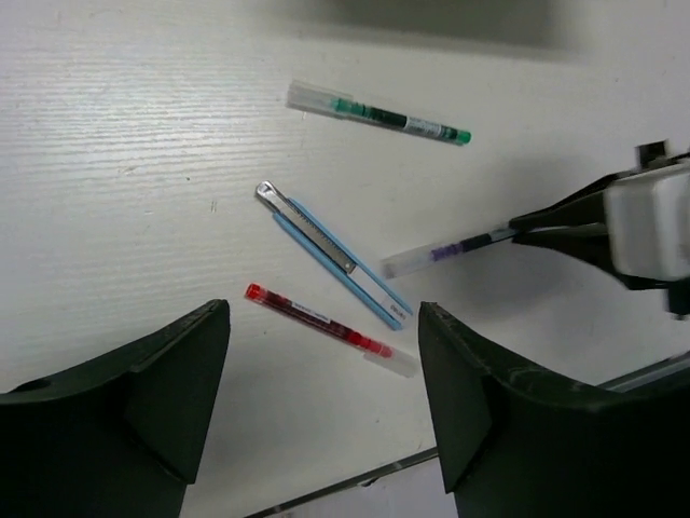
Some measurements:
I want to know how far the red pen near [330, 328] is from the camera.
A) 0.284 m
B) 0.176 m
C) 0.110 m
A) 0.284 m
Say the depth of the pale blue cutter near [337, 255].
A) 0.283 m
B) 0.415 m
A) 0.283 m
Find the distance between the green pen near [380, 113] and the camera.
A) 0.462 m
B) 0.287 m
B) 0.287 m
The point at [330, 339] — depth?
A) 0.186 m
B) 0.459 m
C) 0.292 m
C) 0.292 m
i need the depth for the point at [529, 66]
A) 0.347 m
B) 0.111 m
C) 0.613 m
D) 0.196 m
A) 0.347 m
